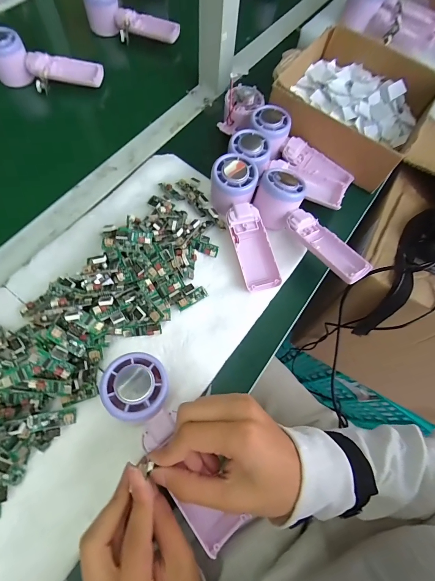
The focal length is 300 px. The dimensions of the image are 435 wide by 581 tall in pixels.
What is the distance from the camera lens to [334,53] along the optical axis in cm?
48.0

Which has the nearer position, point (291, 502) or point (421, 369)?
point (291, 502)

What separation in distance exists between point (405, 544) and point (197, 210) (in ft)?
1.29

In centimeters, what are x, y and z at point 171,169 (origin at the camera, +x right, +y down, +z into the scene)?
(-6.3, -16.6, 40.9)

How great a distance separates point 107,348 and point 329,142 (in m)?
0.40

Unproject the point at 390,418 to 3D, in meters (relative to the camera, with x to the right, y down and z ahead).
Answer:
(0.438, 0.324, 0.752)

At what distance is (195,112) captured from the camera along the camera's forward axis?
18.24 inches

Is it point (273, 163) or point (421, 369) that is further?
point (421, 369)

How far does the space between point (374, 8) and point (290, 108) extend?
0.902 feet

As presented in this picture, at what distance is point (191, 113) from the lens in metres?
0.46

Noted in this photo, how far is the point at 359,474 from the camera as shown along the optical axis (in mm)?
259

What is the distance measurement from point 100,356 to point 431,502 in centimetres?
33.3

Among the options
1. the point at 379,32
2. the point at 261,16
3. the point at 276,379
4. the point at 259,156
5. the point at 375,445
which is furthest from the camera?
the point at 261,16

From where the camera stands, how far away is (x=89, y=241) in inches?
14.18

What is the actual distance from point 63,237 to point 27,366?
0.16 m

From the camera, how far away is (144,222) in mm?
346

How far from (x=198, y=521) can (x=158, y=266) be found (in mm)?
231

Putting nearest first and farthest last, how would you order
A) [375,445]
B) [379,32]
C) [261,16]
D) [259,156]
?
[375,445] → [259,156] → [379,32] → [261,16]

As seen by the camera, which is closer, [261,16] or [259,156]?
[259,156]

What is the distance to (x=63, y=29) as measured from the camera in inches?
24.95

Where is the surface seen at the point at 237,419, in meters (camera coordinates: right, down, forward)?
(0.015, 0.095, 0.219)

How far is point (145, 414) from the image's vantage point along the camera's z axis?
244 mm

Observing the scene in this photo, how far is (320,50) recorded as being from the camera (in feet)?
1.55
